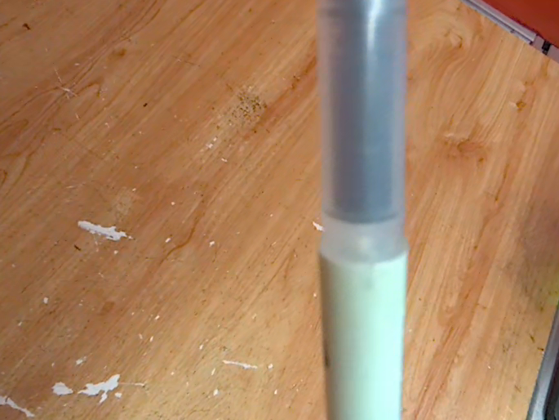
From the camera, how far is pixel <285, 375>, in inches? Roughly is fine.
13 in
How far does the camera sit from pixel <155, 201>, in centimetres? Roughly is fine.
38 cm
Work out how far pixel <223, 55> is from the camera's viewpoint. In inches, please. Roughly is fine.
17 in
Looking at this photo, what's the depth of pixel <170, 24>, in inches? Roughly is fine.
18 in
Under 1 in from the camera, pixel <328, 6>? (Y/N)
N
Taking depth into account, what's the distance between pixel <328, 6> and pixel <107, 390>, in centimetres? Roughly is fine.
30 cm
